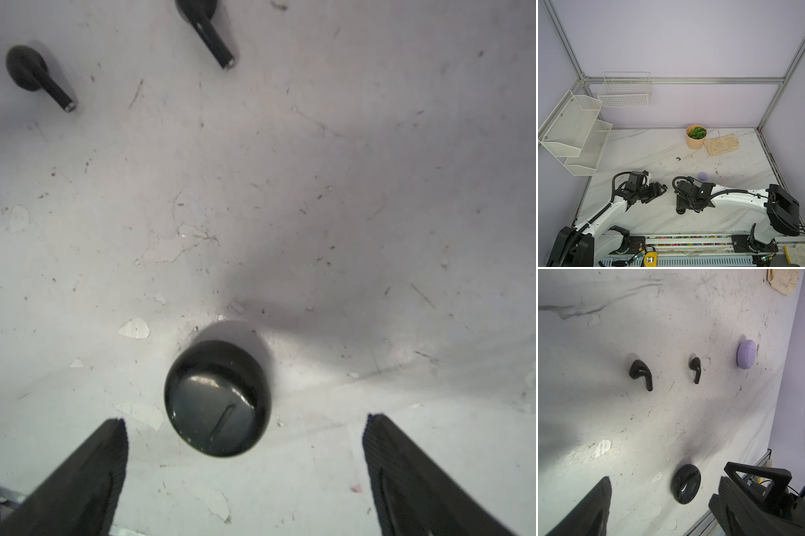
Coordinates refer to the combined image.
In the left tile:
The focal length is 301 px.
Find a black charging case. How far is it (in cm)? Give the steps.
Pixel: (217, 399)
Edges: (168, 371), (267, 424)
Apparent size = √((267 − 168)² + (424 − 371)²) = 112 px
True size ≈ 4.8 cm
Distance from the camera = focal length × true size / apparent size = 301 × 4.8 / 112 = 12.9 cm
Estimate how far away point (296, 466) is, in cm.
14.6
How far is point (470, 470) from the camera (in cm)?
12.6
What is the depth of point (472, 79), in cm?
10.2
